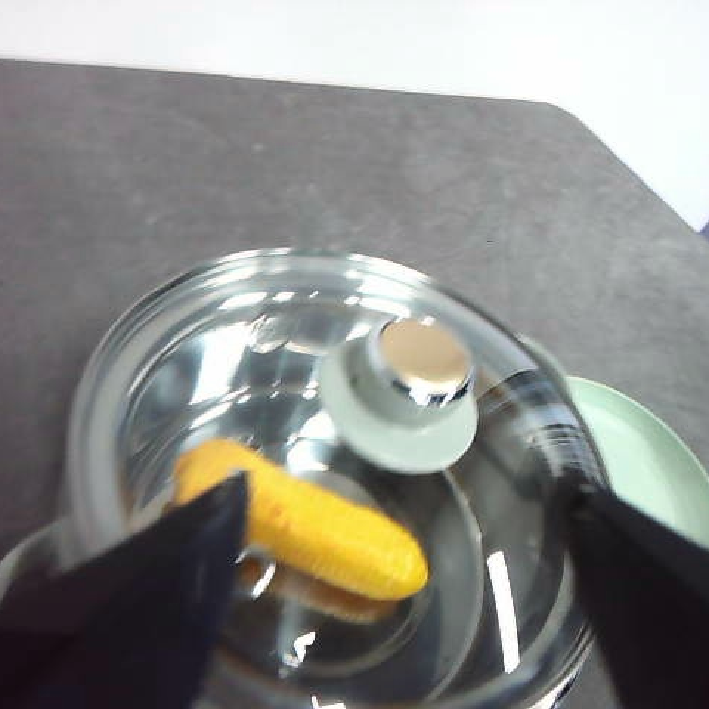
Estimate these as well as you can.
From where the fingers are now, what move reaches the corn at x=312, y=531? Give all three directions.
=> The hand-frame displacement from the fingertips to the corn at x=312, y=531 is 4.1 centimetres to the left, 10.6 centimetres down and 13.7 centimetres forward.
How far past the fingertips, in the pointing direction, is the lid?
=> Ignoring sideways offset, the lid is ahead of the fingertips along the gripper's axis by 11.5 centimetres.
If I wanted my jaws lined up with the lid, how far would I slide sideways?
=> The TCP must translate sideways to align with the lid, by 0.3 centimetres to the left.
